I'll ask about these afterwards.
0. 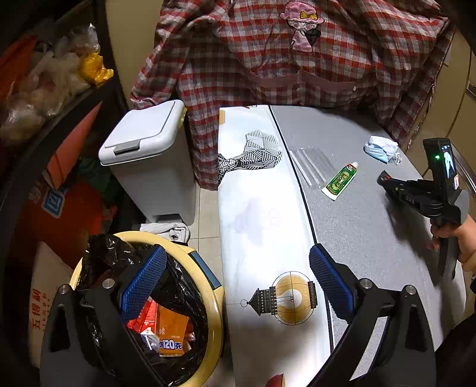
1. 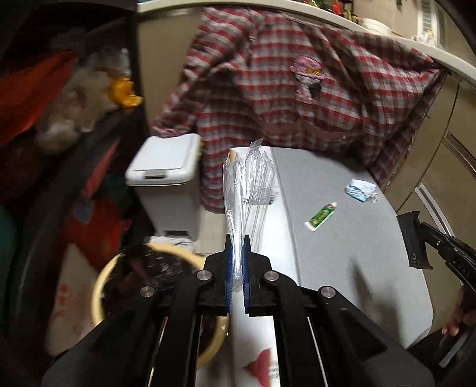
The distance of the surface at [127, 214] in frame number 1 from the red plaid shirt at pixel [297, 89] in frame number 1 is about 737 mm.
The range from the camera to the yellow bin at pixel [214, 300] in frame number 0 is 201 mm.
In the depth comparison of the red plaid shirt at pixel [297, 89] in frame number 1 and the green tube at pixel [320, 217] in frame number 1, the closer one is the green tube.
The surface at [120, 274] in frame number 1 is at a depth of 288 mm.
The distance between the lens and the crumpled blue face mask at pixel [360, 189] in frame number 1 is 448 mm.
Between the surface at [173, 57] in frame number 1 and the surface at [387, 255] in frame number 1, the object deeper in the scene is the surface at [173, 57] in frame number 1.
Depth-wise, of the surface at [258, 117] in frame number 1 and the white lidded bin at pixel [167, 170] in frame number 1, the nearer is the white lidded bin at pixel [167, 170] in frame number 1.
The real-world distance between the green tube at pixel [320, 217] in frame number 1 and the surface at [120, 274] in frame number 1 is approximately 459 mm.
